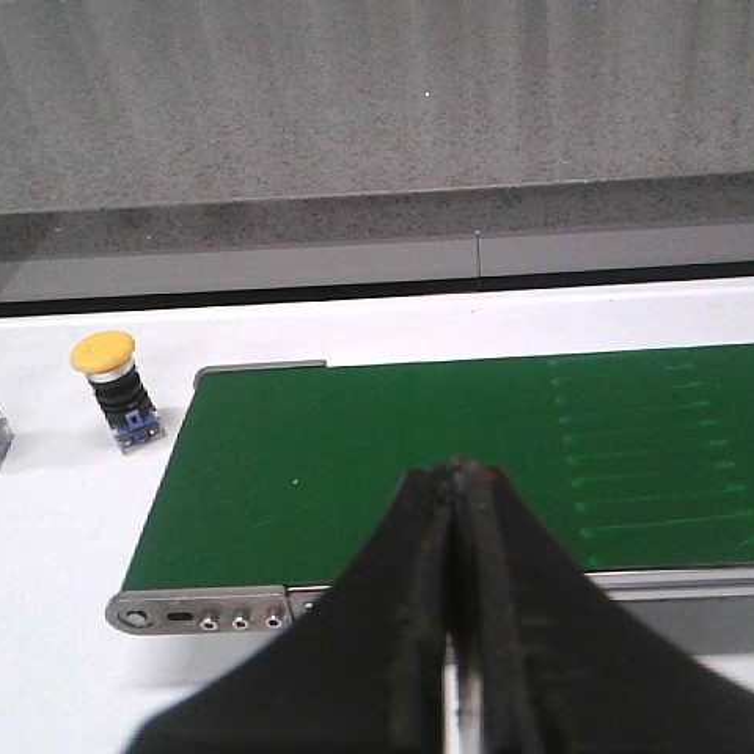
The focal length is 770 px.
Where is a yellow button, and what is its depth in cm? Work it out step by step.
Location: (98, 354)
Edge pixels: (73, 351), (132, 351)
Size in pixels = 132 - 73 = 59 px
Real size ≈ 3.6 cm
Distance from the camera = focal length · real size / size in pixels = 770 · 3.6 / 59 = 47.0 cm
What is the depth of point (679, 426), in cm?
40.0
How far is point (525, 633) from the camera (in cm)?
7.0
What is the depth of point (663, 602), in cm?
35.6
